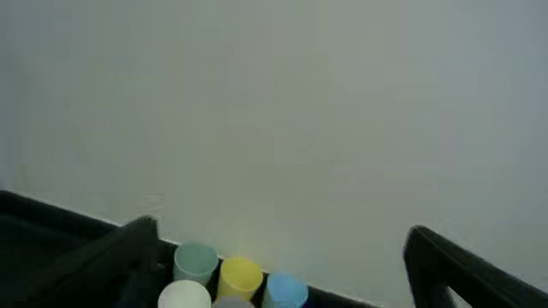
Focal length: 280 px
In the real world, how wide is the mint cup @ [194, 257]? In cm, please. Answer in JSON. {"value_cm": 7.4}
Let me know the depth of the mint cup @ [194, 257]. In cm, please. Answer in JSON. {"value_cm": 50.0}
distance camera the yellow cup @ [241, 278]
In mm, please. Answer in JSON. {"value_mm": 482}
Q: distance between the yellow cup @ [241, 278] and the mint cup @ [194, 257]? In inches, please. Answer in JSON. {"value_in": 3.6}
